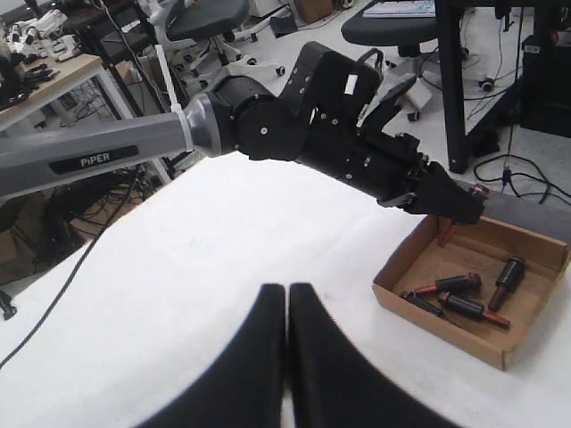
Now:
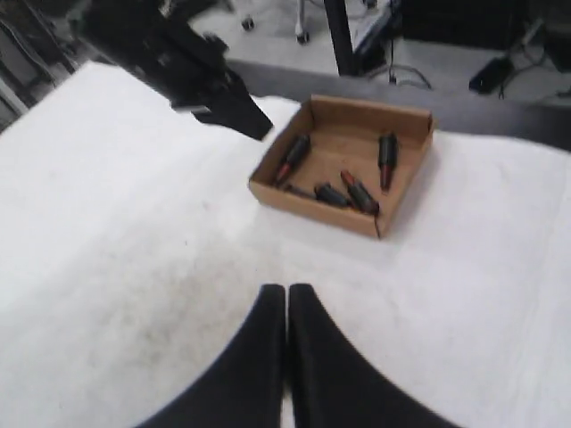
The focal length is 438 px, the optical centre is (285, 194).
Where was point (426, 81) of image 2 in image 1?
[543, 176]
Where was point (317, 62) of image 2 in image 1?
[425, 142]
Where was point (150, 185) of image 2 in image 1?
[276, 267]
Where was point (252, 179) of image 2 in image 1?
[377, 281]
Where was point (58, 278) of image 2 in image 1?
[190, 342]
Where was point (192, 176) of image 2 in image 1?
[315, 264]
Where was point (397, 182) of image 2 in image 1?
[522, 310]
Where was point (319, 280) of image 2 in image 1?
[437, 401]
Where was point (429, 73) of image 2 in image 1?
[547, 166]
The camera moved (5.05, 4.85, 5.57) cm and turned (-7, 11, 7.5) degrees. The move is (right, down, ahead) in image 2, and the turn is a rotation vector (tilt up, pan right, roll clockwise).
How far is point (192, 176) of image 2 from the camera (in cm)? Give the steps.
Same point in image 1: (315, 264)
Lens distortion: small
Without the rotation = (315, 264) rotated by (7, -11, -7.5) degrees = (236, 211)
Shift in x = 236 − 192 = 44 px
Pixels from centre = 236 − 285 = -49 px
Depth = (focal length × move right − pixels from centre × move ahead) ÷ shift = (438 × 5.05 − (-49) × 5.57) ÷ 44 = (2211.9 − (-272.93)) ÷ 44 = 2484.83 ÷ 44 = 56.5 cm
